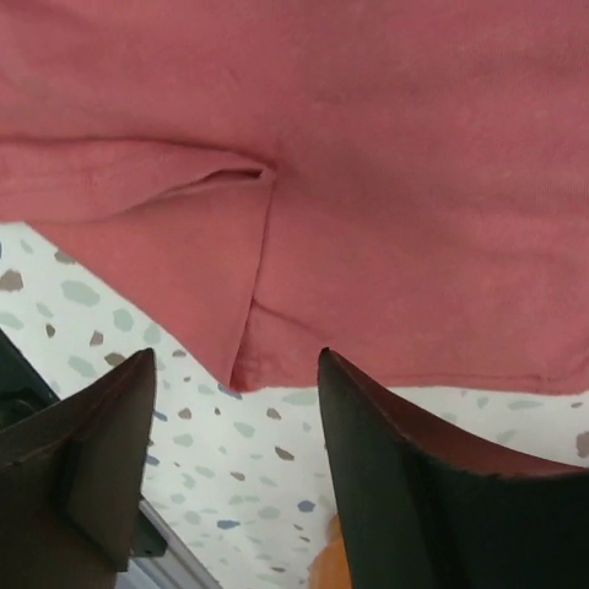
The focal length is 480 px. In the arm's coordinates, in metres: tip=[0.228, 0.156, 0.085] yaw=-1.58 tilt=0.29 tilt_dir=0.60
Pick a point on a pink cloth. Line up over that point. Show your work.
Pink cloth: pixel (379, 180)
Where the gripper would land: (268, 238)
Gap right in the picture ≈ 0.043 m
Gap up in the picture ≈ 0.029 m
Picture right, in the arm's axes = (cos(yaw), sin(yaw)) = (cos(-1.58), sin(-1.58)) = (-0.009, -1.000)
Picture up, in the arm's axes = (-sin(yaw), cos(yaw)) = (1.000, -0.009)
Move = gap right × picture right + gap up × picture up = 0.043 × (-0.009, -1.000) + 0.029 × (1.000, -0.009) = (0.029, -0.043) m
Goal = tip + move = (0.228, 0.156) + (0.029, -0.043) = (0.257, 0.113) m
Distance to move = √(0.029² + (-0.043)²) = 0.052 m
Already lined up (within 0.02 m)? 0.052 ≥ 0.02, so no
